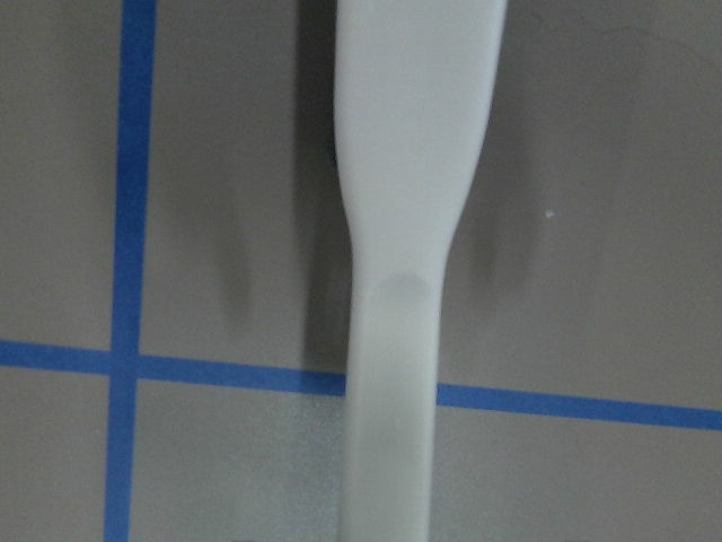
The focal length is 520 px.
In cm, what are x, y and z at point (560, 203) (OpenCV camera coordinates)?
(7.3, -2.4, 19.2)

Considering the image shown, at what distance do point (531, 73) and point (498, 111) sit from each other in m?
0.02

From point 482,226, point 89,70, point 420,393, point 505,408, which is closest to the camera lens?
point 420,393

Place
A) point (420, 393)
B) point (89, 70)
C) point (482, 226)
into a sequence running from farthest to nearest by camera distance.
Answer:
1. point (482, 226)
2. point (89, 70)
3. point (420, 393)

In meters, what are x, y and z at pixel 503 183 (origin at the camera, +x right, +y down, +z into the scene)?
(0.051, -0.031, 0.187)

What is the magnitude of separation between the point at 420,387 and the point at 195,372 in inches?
4.16

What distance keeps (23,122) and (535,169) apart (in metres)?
0.17

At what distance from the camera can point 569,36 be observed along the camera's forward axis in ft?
0.57

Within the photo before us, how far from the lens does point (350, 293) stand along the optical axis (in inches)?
7.61

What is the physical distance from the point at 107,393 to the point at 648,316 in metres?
0.21

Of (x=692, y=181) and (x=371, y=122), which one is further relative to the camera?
(x=692, y=181)

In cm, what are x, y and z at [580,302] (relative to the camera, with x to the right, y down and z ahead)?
(8.5, 1.3, 20.4)

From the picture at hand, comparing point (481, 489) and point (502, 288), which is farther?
point (481, 489)

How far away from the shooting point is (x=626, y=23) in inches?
6.90

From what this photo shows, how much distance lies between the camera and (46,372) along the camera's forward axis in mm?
191

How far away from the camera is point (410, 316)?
0.405 ft

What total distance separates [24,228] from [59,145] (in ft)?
0.10

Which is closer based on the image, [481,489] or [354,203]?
[354,203]

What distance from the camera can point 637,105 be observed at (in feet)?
0.60

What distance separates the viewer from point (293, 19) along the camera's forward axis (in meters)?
0.16

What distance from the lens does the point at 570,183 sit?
19.0 centimetres

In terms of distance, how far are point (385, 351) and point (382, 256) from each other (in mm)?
22

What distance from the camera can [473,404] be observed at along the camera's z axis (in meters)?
0.21
